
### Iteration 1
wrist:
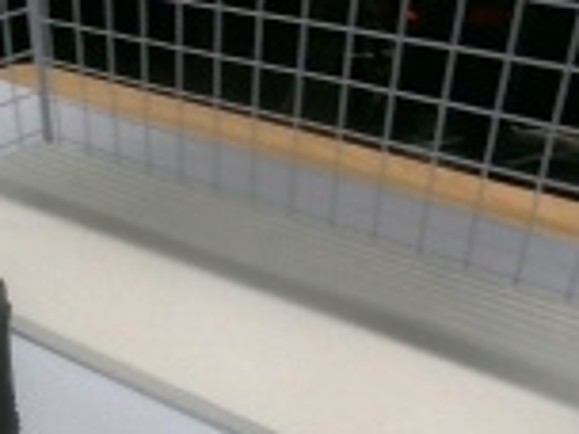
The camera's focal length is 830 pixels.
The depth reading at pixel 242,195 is 51.0 centimeters.
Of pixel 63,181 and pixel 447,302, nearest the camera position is pixel 447,302.
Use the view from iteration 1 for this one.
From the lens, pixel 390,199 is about 51.8 centimeters away.
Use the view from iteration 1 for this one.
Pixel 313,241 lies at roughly 43.7 centimeters from the camera.

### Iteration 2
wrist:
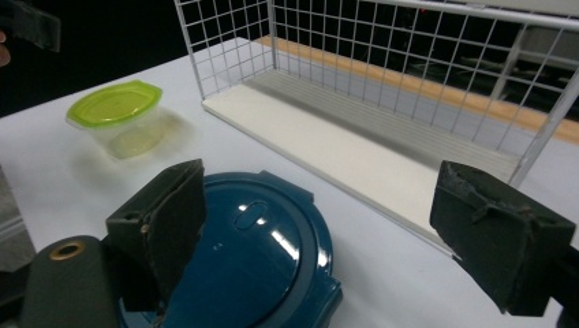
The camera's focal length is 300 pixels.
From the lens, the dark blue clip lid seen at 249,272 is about 17.7 centimeters away.
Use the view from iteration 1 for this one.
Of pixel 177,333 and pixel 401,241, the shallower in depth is pixel 177,333.
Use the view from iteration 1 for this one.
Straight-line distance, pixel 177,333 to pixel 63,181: 17.1 centimeters.
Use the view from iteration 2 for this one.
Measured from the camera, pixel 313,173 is 33.6 centimeters away.
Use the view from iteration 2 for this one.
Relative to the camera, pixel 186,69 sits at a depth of 58.8 centimeters.
